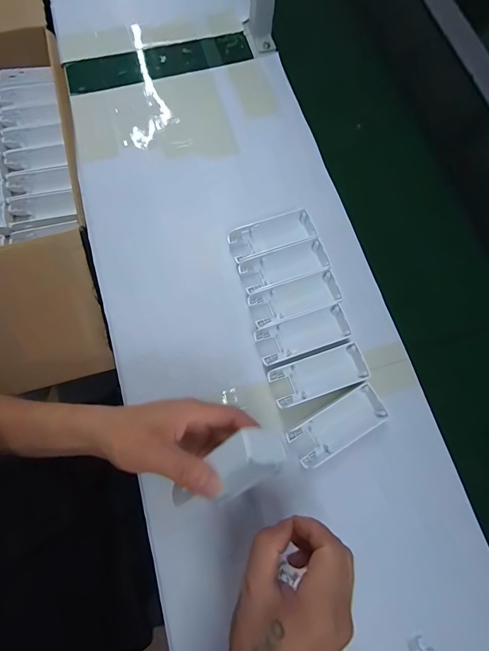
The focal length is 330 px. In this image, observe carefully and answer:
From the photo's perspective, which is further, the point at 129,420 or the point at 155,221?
the point at 155,221

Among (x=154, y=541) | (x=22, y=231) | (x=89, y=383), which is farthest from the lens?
(x=22, y=231)

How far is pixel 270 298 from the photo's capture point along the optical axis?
0.412 metres

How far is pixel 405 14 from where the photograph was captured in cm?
63.0

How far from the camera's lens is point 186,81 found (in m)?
0.513

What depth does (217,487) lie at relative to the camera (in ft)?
0.816

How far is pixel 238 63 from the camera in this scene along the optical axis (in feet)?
1.710

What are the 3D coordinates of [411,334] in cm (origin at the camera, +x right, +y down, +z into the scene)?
(25.8, 1.3, 51.4)

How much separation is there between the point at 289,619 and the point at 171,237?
1.441 ft

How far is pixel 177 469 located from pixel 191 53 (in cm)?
60.4

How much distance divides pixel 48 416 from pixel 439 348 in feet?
1.682

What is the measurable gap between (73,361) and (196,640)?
369 mm

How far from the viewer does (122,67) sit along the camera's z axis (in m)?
0.512

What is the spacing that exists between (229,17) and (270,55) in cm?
15.0

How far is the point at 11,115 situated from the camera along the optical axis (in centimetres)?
52.2

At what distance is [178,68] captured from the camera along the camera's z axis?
0.513 m

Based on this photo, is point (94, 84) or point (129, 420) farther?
point (94, 84)

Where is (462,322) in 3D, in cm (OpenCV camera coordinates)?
(31.7, -0.5, 48.5)

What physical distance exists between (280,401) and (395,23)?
786mm

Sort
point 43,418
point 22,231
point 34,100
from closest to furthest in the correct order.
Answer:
point 43,418 < point 22,231 < point 34,100

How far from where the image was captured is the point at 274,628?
0.747ft

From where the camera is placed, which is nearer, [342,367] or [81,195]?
[342,367]

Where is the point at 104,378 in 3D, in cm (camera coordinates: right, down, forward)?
(-17.5, 6.7, 41.2)
